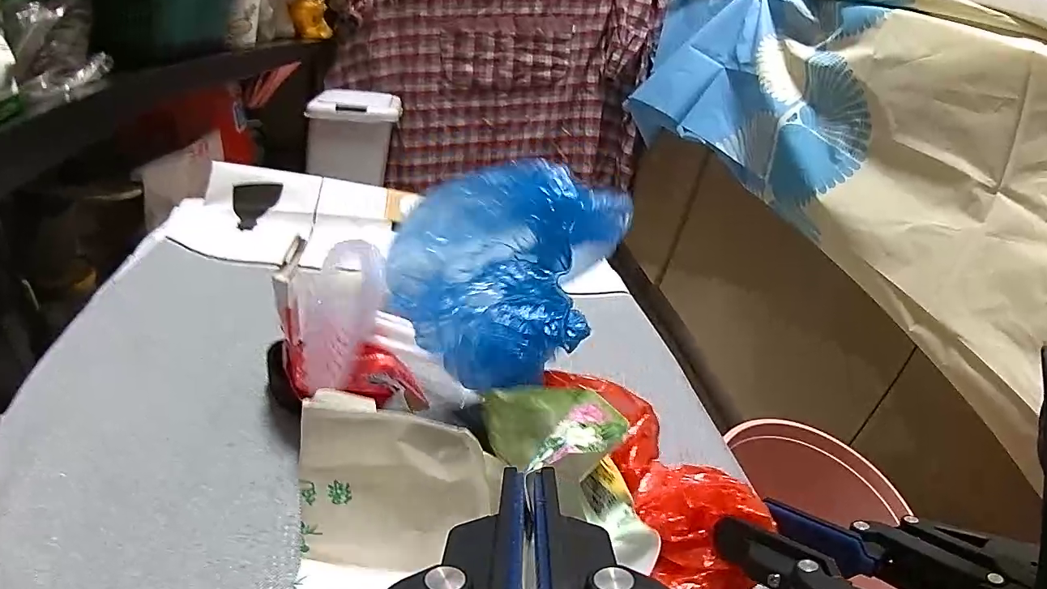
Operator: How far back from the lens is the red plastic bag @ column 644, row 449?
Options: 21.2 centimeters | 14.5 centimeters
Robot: 21.2 centimeters
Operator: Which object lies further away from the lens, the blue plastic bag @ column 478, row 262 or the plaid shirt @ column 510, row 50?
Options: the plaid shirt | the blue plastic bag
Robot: the plaid shirt
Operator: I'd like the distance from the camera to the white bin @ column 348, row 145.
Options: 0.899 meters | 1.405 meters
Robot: 0.899 meters
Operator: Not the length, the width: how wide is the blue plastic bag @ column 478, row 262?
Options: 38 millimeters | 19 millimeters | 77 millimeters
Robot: 77 millimeters
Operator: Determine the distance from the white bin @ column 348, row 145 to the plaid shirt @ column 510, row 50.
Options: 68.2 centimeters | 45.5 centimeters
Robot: 45.5 centimeters
